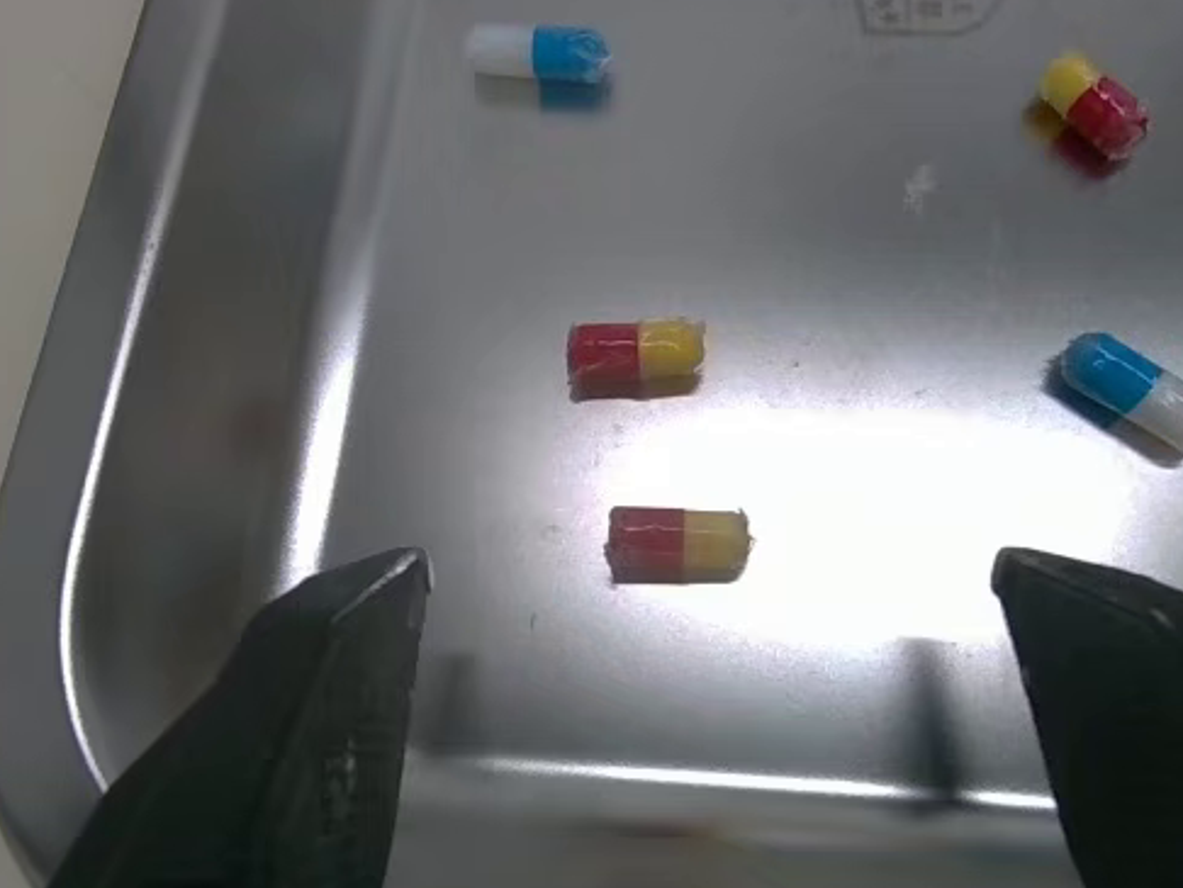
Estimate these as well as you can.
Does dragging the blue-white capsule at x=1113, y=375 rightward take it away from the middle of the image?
yes
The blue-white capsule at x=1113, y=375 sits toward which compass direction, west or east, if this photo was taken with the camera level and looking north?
east
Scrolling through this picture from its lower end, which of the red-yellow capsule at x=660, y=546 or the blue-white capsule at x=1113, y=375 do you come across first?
the red-yellow capsule
